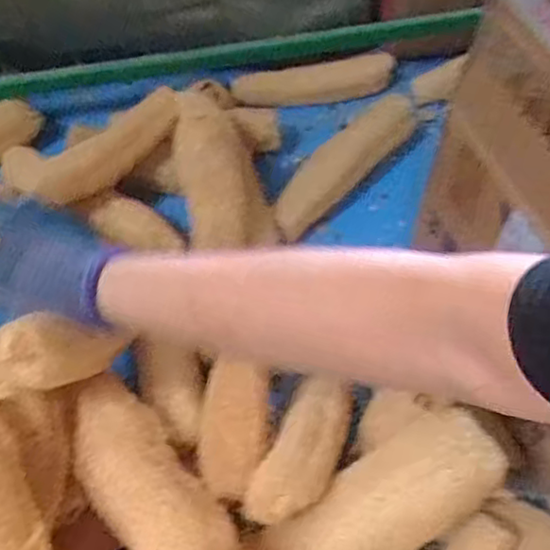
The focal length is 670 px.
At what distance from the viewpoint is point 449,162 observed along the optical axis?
2.122 ft

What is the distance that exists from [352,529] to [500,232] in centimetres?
27.1

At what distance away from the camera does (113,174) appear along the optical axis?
2.699ft

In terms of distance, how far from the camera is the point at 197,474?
570mm

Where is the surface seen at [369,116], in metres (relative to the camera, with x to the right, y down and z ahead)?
(0.127, -0.213, 0.890)

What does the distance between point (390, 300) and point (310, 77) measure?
28.33 inches

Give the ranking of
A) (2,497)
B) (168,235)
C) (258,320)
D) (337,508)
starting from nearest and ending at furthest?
(258,320) < (2,497) < (337,508) < (168,235)

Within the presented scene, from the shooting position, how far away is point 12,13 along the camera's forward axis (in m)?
0.840

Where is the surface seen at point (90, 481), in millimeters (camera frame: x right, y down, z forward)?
(-148, 165, 560)

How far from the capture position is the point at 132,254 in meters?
0.411

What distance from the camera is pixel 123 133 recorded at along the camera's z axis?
80.8 cm

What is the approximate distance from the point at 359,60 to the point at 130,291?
0.710 metres

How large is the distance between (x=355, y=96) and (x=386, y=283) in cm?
75.4

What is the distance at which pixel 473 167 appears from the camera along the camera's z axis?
1.922ft

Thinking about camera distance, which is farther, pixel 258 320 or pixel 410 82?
pixel 410 82

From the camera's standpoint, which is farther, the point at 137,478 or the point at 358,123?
the point at 358,123

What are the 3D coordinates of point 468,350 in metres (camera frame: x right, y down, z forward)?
(0.095, 0.037, 0.329)

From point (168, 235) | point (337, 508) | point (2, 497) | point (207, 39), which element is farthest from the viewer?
point (207, 39)

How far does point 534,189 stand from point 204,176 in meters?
0.354

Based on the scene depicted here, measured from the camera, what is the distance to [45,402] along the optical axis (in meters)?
0.568

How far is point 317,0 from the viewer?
0.987 meters

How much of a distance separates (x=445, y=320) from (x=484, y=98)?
28.2 cm
